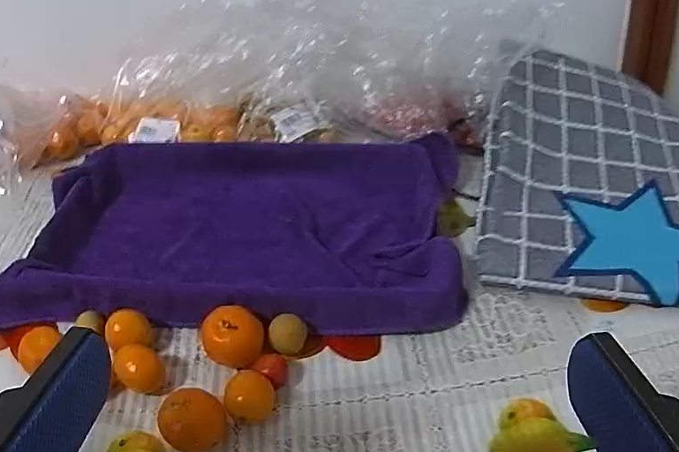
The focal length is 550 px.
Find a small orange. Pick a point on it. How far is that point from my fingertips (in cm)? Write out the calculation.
Where the fingertips would meet: pixel (341, 328), depth ≈ 12.9 cm
Small orange: pixel (231, 335), depth ≈ 33.9 cm
Ahead = object depth - fingertip depth = 33.9 - 12.9 = 21.0 cm
Right of the fingertips ≈ -6.9 cm
Down from the fingertips ≈ 6.6 cm
Distance = √(ahead² + right² + down²) = √(21.0² + (-6.9)² + 6.6²) = 23.1 cm
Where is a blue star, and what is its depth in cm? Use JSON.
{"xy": [634, 237], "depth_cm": 41.9}
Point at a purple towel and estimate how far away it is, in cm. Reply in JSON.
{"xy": [320, 232], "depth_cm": 46.9}
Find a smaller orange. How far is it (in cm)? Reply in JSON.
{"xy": [139, 368], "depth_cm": 32.3}
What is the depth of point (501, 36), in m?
0.524
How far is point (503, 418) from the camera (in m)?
0.312
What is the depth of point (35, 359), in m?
0.320
